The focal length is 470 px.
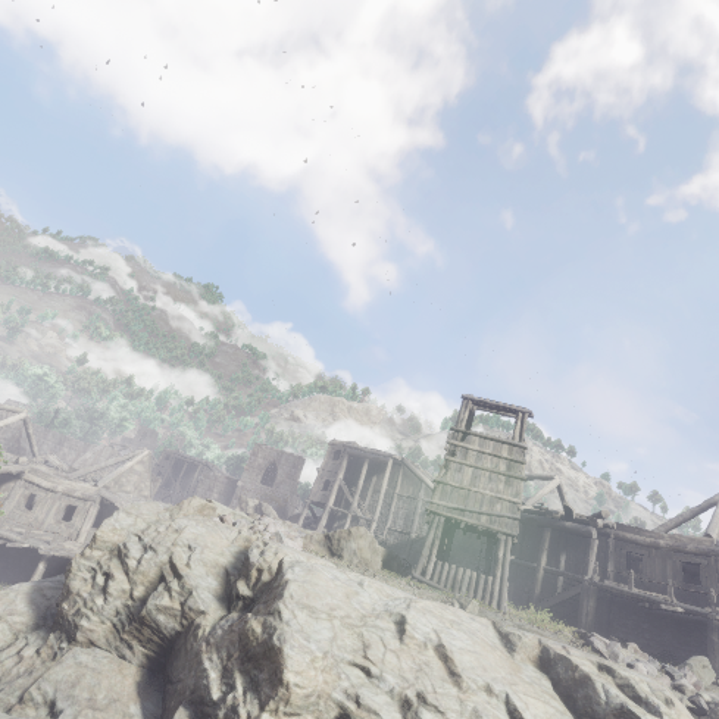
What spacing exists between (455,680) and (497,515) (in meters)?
9.05

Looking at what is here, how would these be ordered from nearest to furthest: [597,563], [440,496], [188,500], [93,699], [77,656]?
[93,699] → [77,656] → [188,500] → [440,496] → [597,563]

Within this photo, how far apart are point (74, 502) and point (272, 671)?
2354 cm

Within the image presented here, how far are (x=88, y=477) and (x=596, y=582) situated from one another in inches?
1337

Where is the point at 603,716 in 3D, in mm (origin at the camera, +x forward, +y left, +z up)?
(11258, -5866, -8582)

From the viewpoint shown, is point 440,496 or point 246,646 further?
point 440,496

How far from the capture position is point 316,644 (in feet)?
35.8

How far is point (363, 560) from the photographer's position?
19.0m

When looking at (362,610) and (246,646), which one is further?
(362,610)

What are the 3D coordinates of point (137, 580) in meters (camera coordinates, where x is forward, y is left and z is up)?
(14.40, 6.41, -6.49)

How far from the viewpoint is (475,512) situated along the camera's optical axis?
1965cm

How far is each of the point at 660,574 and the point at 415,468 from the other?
2198cm

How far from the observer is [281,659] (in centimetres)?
1038

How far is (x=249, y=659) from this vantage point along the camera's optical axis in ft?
36.3

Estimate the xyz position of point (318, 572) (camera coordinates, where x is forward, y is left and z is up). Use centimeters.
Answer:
(1311, 106, -585)

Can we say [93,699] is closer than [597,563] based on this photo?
Yes

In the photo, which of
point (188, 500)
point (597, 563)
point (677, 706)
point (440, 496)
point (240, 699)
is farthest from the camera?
point (597, 563)

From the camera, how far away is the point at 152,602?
1354 centimetres

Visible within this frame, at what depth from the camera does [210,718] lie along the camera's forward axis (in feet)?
35.0

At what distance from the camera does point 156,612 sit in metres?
13.4

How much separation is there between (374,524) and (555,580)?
55.3 feet

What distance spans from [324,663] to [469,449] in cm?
1194

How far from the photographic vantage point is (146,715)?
39.9ft
